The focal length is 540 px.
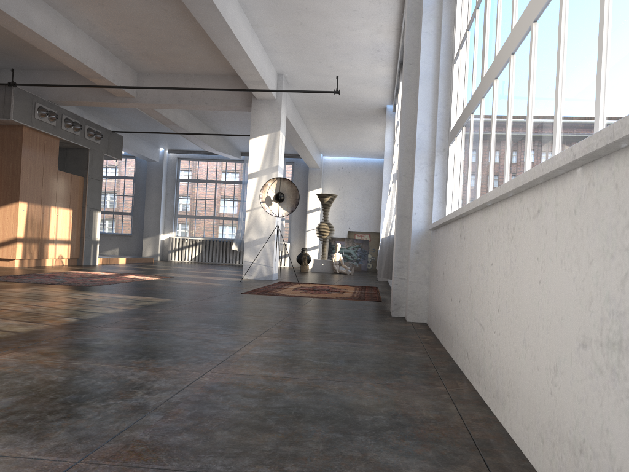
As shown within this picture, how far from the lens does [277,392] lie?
2.24 meters

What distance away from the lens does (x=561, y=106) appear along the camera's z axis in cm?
183

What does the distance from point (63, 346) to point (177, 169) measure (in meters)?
17.6

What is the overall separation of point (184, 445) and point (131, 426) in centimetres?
25

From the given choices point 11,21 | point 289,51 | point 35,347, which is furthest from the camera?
point 289,51

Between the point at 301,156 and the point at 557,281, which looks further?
the point at 301,156

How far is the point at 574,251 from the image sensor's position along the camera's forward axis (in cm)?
133

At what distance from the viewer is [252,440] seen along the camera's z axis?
5.46 feet

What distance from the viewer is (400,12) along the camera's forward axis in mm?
7567

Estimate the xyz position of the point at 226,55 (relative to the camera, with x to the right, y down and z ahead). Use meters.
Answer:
(-1.67, -2.89, 8.19)

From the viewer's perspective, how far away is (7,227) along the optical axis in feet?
34.1

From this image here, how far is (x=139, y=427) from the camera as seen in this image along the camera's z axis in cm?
173

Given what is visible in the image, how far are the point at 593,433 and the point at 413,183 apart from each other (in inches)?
154

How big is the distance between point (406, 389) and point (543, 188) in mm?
1160

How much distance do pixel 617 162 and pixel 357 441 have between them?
3.61 feet

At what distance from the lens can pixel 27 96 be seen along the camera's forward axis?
10.3 m

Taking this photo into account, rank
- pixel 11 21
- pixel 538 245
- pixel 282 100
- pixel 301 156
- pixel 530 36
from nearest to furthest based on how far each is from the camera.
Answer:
pixel 538 245 → pixel 530 36 → pixel 11 21 → pixel 282 100 → pixel 301 156

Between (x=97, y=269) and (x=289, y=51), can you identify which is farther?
(x=97, y=269)

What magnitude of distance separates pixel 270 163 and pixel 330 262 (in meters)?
5.85

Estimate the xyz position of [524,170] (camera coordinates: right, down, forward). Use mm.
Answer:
(764, -317, 2228)

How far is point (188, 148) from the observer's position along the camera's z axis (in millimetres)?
18982

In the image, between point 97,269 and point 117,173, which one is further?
point 117,173

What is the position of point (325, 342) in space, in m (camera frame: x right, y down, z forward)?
(-0.08, 0.62, 3.53)
